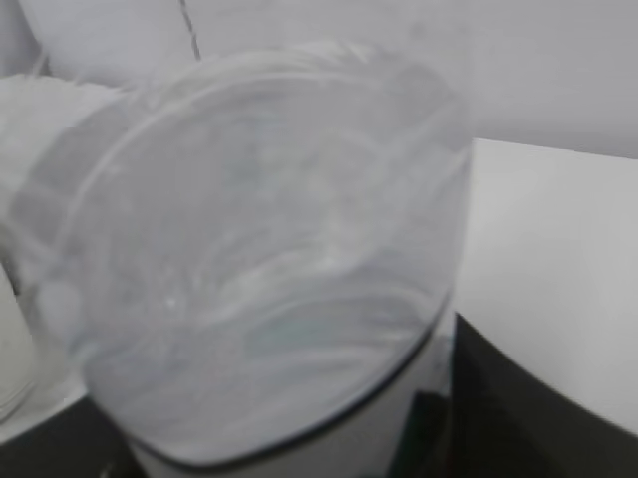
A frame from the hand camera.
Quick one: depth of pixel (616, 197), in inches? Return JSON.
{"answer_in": 10.6}

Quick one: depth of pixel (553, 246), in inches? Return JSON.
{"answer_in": 9.7}

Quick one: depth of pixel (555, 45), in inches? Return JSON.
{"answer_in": 11.6}

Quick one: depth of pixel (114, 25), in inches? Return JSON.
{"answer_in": 21.0}

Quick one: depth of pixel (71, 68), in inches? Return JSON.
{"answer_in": 25.1}

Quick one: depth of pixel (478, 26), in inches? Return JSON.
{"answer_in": 12.4}

